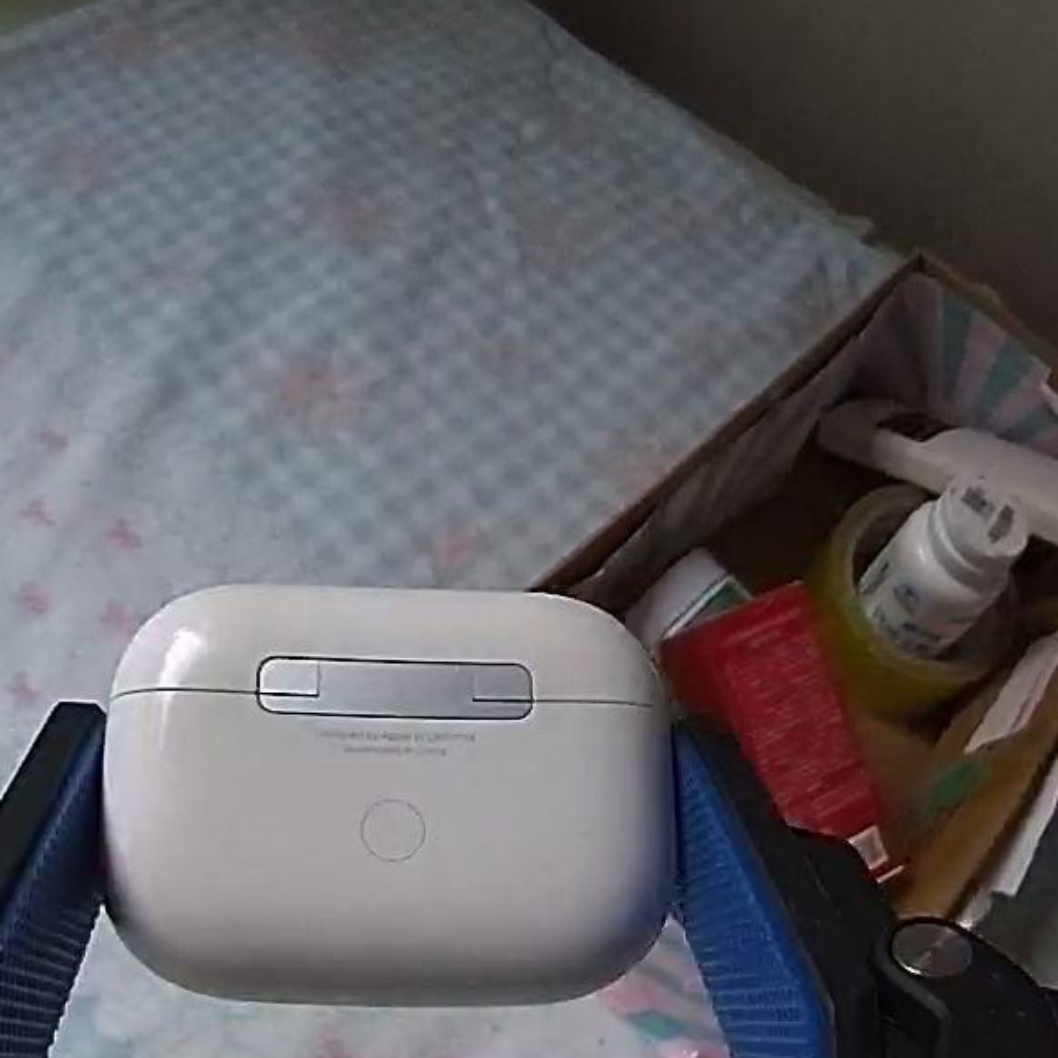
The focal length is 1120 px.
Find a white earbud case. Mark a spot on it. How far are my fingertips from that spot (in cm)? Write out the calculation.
Where the fingertips would meet: pixel (393, 757), depth ≈ 13.1 cm
White earbud case: pixel (397, 798), depth ≈ 9.9 cm
Forward = object depth − fingertip depth = 9.9 − 13.1 = -3.2 cm
Right of the fingertips ≈ 0.0 cm
Down from the fingertips ≈ -0.5 cm
Distance = √(forward² + right² + down²) = √((-3.2)² + 0.0² + (-0.5)²) = 3.2 cm
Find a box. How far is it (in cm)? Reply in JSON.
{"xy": [933, 339], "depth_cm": 49.7}
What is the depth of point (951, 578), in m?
0.396
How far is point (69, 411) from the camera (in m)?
0.503
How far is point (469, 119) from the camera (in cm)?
65.4
